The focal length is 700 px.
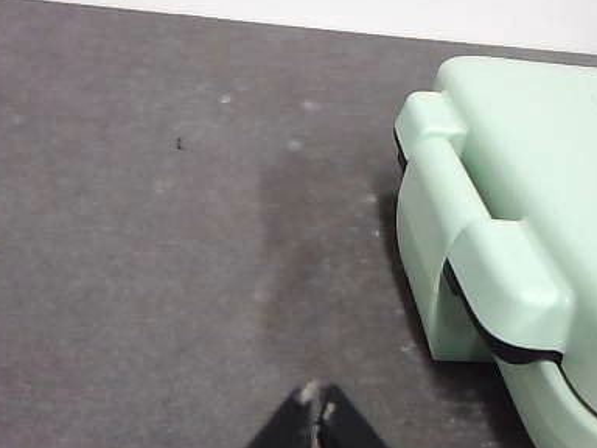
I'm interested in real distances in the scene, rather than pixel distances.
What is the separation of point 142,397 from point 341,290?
4.43 inches

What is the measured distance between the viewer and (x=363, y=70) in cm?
60.7

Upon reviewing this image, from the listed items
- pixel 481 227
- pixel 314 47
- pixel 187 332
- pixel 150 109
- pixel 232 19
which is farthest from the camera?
pixel 232 19

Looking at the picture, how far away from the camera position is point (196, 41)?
0.621 m

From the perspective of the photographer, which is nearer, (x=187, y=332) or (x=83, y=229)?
(x=187, y=332)

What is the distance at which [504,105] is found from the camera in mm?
333

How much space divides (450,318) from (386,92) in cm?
31.9

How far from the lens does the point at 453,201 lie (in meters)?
0.282

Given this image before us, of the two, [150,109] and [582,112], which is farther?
[150,109]

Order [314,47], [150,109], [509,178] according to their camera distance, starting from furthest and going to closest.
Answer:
1. [314,47]
2. [150,109]
3. [509,178]

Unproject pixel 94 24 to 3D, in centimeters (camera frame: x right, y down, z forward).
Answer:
(-17.9, -17.5, 63.1)

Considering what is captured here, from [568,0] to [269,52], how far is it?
310 millimetres

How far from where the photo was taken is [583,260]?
22.8 centimetres

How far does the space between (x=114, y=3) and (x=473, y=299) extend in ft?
1.776

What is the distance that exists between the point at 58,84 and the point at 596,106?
0.357m

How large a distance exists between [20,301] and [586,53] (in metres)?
0.626

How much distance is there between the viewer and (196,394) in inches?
10.79

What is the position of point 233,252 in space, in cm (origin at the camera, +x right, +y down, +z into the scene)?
(-3.3, 1.5, 35.8)

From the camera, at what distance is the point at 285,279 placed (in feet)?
1.127

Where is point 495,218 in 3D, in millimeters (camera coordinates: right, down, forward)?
(78, -2, 279)

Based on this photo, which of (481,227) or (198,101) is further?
(198,101)

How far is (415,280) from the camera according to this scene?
0.317 metres

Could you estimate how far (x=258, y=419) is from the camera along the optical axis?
26.7 centimetres
